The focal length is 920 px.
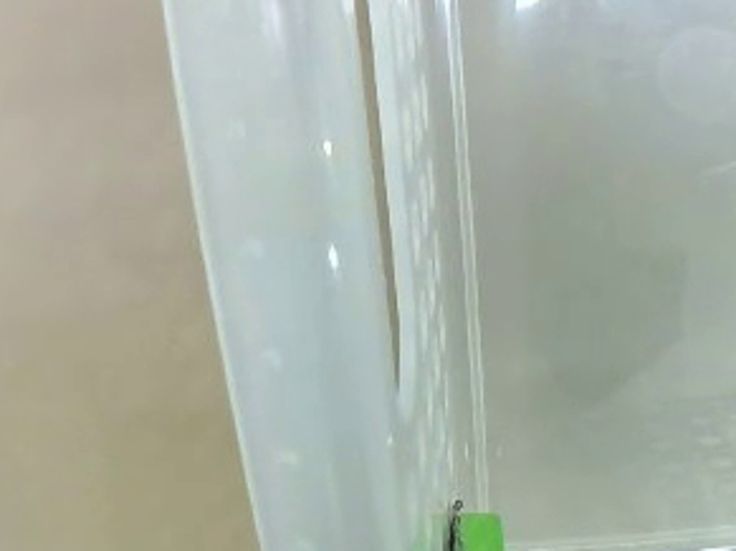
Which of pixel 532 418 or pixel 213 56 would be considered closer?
pixel 213 56

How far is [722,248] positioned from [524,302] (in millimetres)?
45

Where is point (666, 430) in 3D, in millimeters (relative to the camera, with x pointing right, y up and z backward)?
(68, -36, -201)

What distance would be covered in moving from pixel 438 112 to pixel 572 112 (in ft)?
0.091

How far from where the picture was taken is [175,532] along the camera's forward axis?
8.00 inches

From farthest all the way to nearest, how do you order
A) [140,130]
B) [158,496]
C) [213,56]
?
[158,496], [140,130], [213,56]

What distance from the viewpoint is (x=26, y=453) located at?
0.202m

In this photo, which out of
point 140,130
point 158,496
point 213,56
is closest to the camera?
point 213,56

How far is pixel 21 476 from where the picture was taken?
20.4 cm

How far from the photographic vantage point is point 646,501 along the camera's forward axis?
8.09 inches

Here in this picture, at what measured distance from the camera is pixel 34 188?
0.176m

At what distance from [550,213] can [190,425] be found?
88mm

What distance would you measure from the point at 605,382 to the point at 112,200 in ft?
0.375

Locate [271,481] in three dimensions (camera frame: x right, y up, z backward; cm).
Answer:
(-0.9, -1.9, -8.3)

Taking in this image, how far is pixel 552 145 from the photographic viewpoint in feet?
0.603

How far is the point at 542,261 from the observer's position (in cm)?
19.3

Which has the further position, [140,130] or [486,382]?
[486,382]

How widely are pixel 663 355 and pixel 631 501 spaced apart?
0.037 meters

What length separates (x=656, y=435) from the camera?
0.662 ft

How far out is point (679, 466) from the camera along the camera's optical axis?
7.93 inches

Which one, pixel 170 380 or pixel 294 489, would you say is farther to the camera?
pixel 170 380

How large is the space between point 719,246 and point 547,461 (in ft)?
0.207

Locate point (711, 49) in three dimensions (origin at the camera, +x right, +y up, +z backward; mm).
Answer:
(69, 46, -172)
